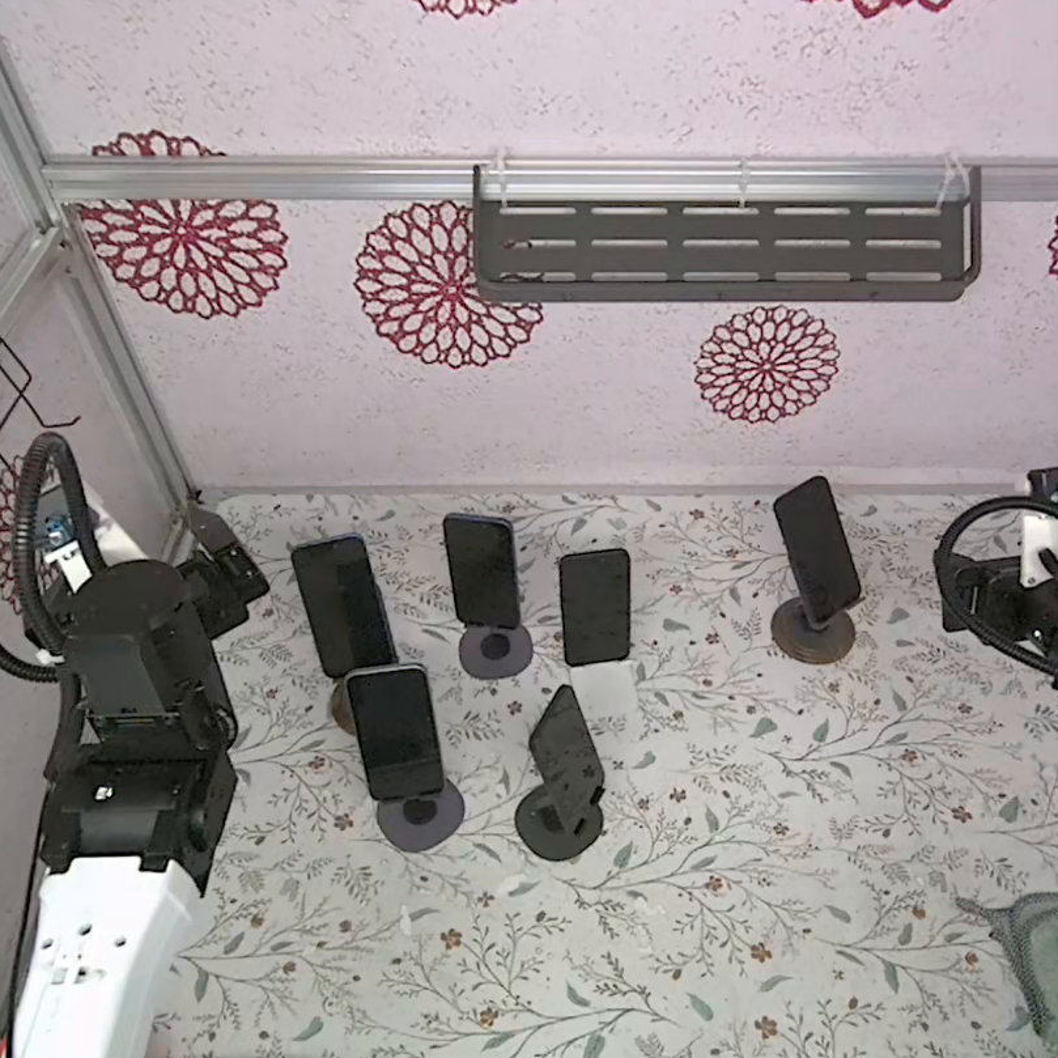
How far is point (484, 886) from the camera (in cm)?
91.7
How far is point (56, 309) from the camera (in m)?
1.030
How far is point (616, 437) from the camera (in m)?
1.233
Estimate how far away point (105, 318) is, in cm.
104.8
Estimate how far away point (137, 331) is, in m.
1.095
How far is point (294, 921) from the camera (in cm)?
89.3
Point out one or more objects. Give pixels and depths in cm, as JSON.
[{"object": "black phone on white stand", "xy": [591, 576], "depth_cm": 96.0}, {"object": "black phone", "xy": [566, 752], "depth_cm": 87.5}, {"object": "dark grey round stand", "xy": [557, 823], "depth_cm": 88.6}, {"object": "black phone", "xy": [485, 578], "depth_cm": 99.6}, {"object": "grey round stand back", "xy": [493, 654], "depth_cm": 108.4}, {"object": "purple grey round stand front", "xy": [415, 824], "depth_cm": 95.2}]
